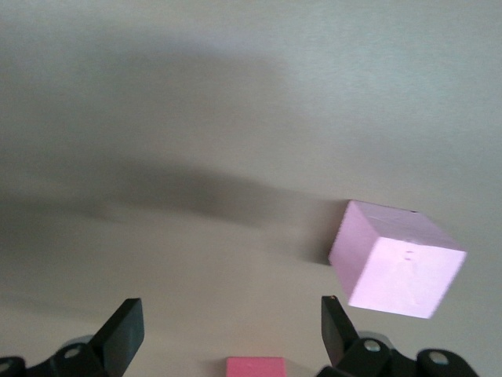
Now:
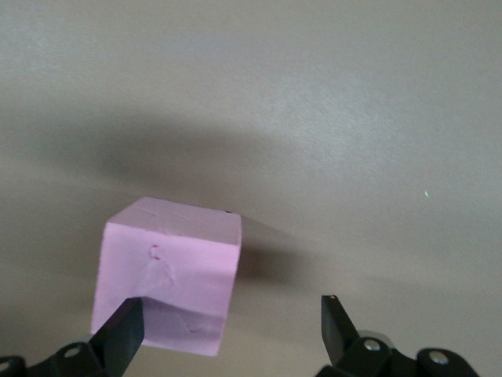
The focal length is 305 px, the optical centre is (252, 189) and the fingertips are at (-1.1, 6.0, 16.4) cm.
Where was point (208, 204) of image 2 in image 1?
[396, 204]
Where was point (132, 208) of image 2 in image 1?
[364, 217]
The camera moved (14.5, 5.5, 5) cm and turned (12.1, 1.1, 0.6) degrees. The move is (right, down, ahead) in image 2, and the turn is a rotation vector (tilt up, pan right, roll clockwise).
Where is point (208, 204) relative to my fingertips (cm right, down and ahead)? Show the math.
Same point in image 1: (396, 204)
Lens distortion: small
With the camera's turn undone = (396, 204) rotated by (-12.1, -1.1, -0.6) degrees = (394, 268)
Shift in x = 394 - 208 = 186 px
Pixels from centre = 394 - 252 = 142 px
Depth = (focal length · move right - pixels from centre · move ahead) / shift = (305 · 14.5 - 142 · 5) / 186 = (4422.5 - 710) / 186 = 3712.5 / 186 = 20.0 cm
Right of the camera = (x - centre x) · depth / focal length = (208 - 252) · 20.0 / 305 = -2.9 cm
Down from the camera = (y - centre y) · depth / focal length = (204 - 189) · 20.0 / 305 = 1.0 cm
From the fingertips = (right, down, depth) - fingertips = (-2.9, 1.0, 20.0) - (-1.1, 6.0, 16.4) = (-1.8, -5.0, 3.6) cm
Between the fingers? no
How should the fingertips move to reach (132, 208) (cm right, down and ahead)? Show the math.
Same point in image 1: (364, 217)
Lens distortion: small
With the camera's turn undone = (364, 217) rotated by (-12.1, -1.1, -0.6) degrees = (363, 283)
Shift in x = 363 - 132 = 231 px
Pixels from centre = 363 - 252 = 111 px
Depth = (focal length · move right - pixels from centre · move ahead) / shift = (305 · 14.5 - 111 · 5) / 231 = (4422.5 - 555) / 231 = 3867.5 / 231 = 16.7 cm
Right of the camera = (x - centre x) · depth / focal length = (132 - 252) · 16.7 / 305 = -6.6 cm
Down from the camera = (y - centre y) · depth / focal length = (208 - 189) · 16.7 / 305 = 1.0 cm
From the fingertips = (right, down, depth) - fingertips = (-6.6, 1.0, 16.7) - (-1.1, 6.0, 16.4) = (-5.5, -5.0, 0.3) cm
Between the fingers? no
